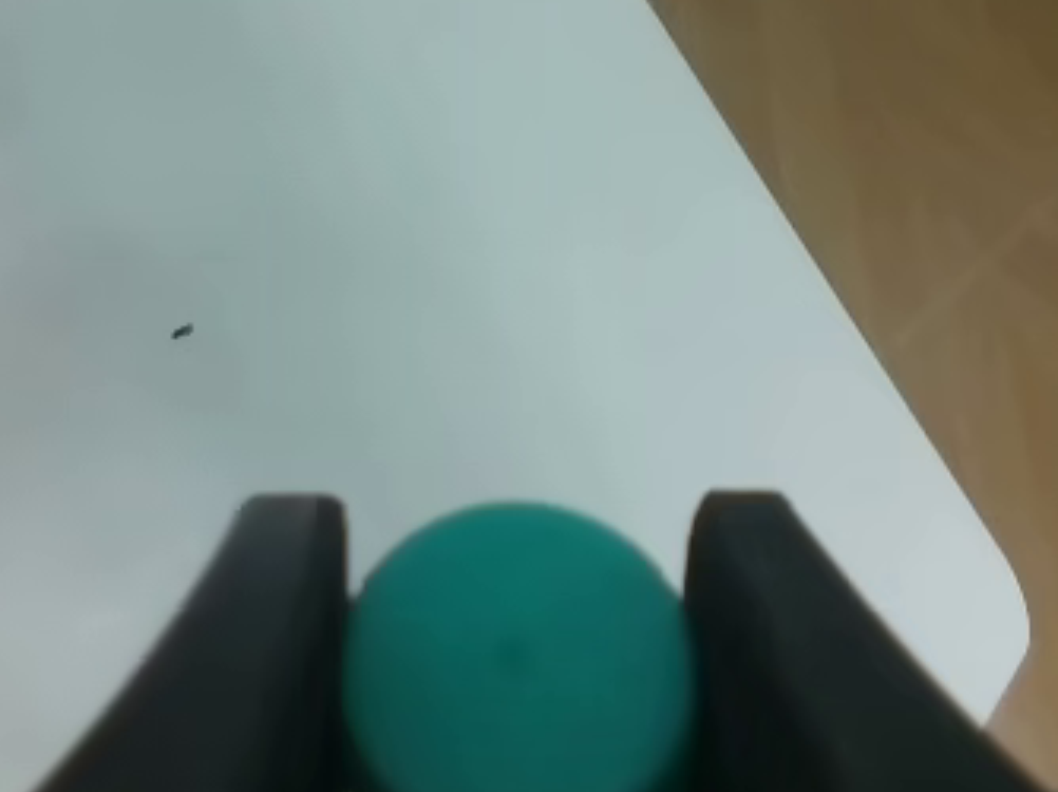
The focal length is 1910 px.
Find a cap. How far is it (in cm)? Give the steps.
Pixel: (514, 679)
Edge pixels: (346, 709), (692, 709)
Size in pixels = 692 - 346 = 346 px
Actual size ≈ 1.9 cm
Distance from the camera = focal length × actual size / size in pixels = 1910 × 1.9 / 346 = 10.5 cm
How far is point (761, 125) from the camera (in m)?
2.35
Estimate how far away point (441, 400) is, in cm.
48.3
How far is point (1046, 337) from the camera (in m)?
2.61
